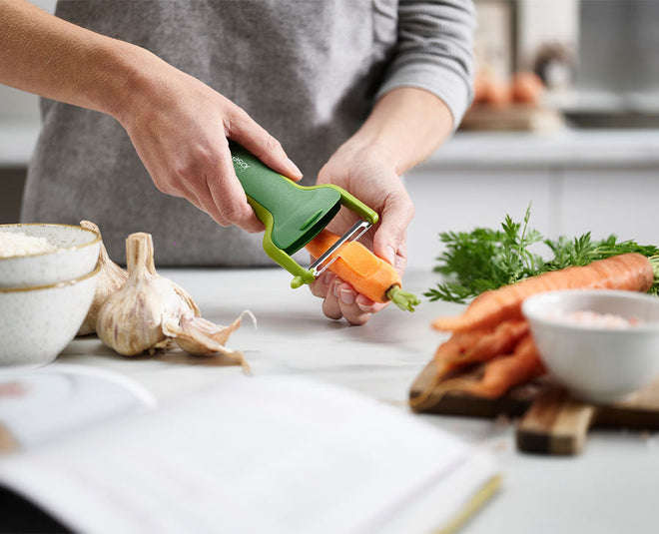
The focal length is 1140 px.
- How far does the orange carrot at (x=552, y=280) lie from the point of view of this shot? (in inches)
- Roughly 29.6 inches
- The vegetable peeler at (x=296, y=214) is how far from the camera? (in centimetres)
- Roughly 80.6 centimetres
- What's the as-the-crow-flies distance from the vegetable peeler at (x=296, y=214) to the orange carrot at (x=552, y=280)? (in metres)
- Roughly 0.185 metres
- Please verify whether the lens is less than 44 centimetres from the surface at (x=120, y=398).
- Nope
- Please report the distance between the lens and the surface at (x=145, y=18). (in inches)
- Roughly 40.4 inches
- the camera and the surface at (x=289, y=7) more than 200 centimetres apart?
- Nope
